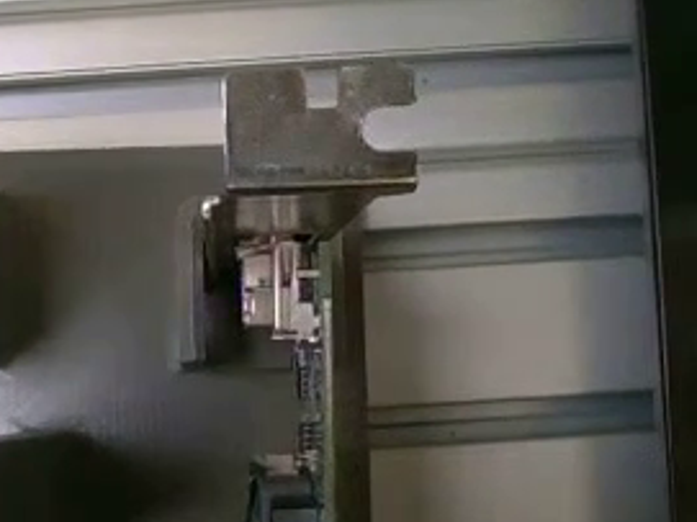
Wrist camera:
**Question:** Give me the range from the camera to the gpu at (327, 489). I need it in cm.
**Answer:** 13.5

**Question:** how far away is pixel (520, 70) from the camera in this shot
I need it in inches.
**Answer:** 9.5

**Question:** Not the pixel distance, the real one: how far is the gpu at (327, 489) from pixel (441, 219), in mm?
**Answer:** 109

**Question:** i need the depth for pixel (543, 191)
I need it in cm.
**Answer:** 23.7

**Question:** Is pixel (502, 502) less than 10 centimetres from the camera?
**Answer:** No.

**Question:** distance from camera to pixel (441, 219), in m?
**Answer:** 0.233

